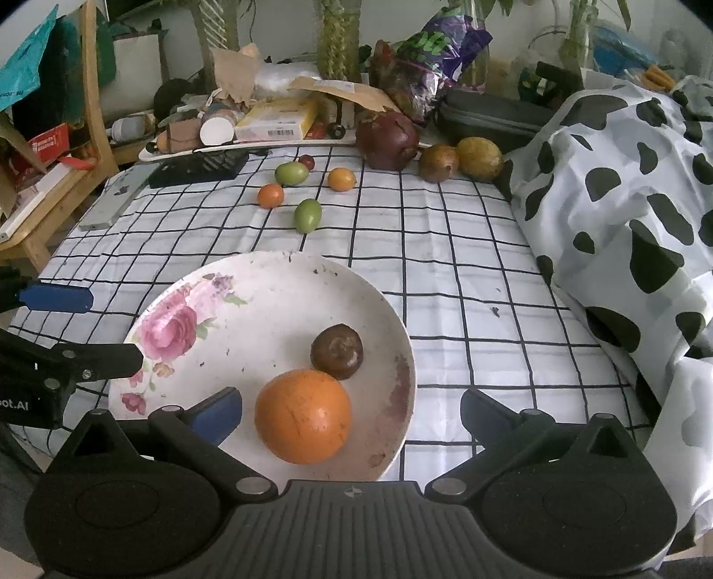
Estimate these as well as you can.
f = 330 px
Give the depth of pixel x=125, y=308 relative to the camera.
10.2 in
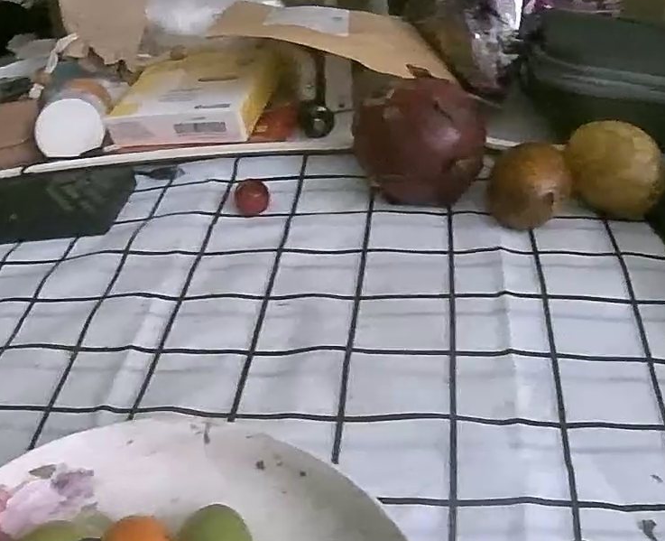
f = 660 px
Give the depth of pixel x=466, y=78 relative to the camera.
18.0 in
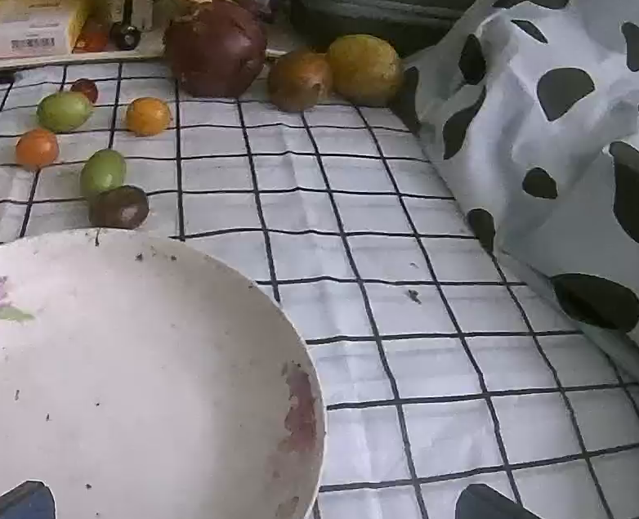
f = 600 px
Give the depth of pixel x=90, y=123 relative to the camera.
16.2 in
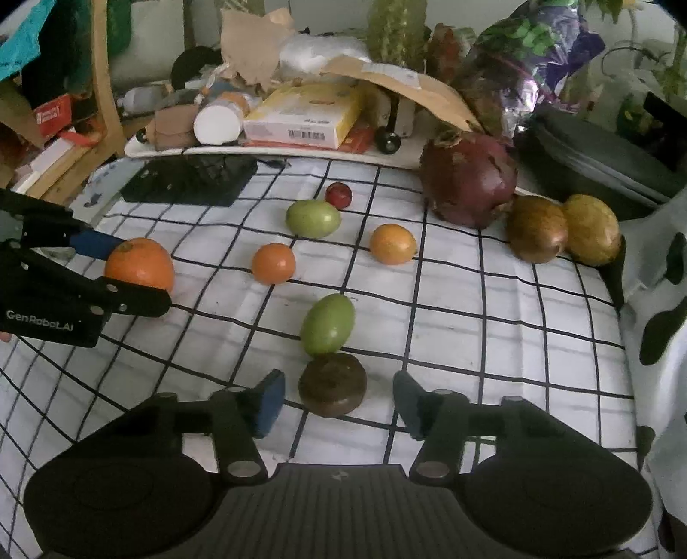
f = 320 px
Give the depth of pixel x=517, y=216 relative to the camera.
8.5 in
